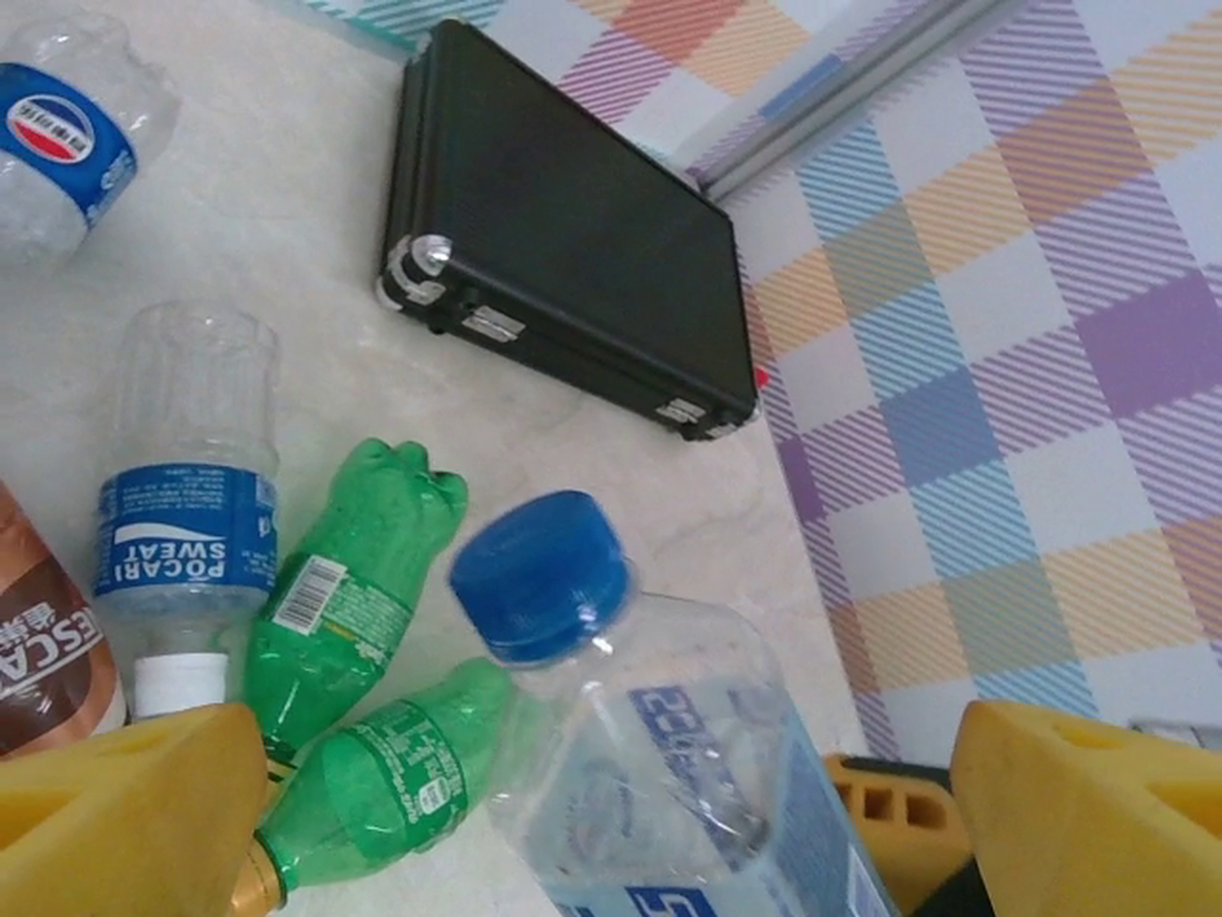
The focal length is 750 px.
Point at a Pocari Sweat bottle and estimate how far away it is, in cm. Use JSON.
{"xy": [188, 505], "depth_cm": 27.2}
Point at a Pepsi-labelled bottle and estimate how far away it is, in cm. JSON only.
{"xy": [58, 134], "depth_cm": 28.8}
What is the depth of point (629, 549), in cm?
52.0
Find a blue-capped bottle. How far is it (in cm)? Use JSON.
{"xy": [659, 767], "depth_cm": 12.9}
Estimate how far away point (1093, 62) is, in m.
0.601
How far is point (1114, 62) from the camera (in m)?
0.592
